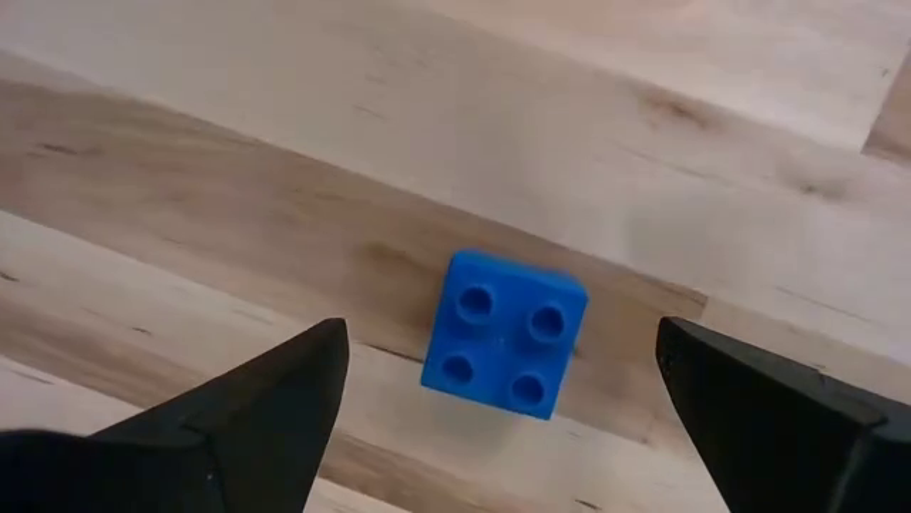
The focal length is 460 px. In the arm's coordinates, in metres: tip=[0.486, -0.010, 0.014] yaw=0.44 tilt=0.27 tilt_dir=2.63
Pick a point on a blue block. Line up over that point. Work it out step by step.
Blue block: pixel (510, 311)
Going straight down, the gripper lands at: (508, 336)
Offset right in the image ≈ 0.000 m
Offset up in the image ≈ 0.007 m
Image right, in the arm's axes = (cos(yaw), sin(yaw)) = (cos(0.44), sin(0.44)) = (0.905, 0.426)
Image up, in the arm's axes = (-sin(yaw), cos(yaw)) = (-0.426, 0.905)
Move = offset right · image right + offset up · image up = 0.000 · (0.905, 0.426) + 0.007 · (-0.426, 0.905) = (-0.003, 0.006) m
Target = tip + move = (0.486, -0.010) + (-0.003, 0.006) = (0.483, -0.004) m
Distance to move = √((-0.003)² + 0.006²) = 0.007 m
Lined up to begin with (within 0.02 m)? 0.007 < 0.02, so yes
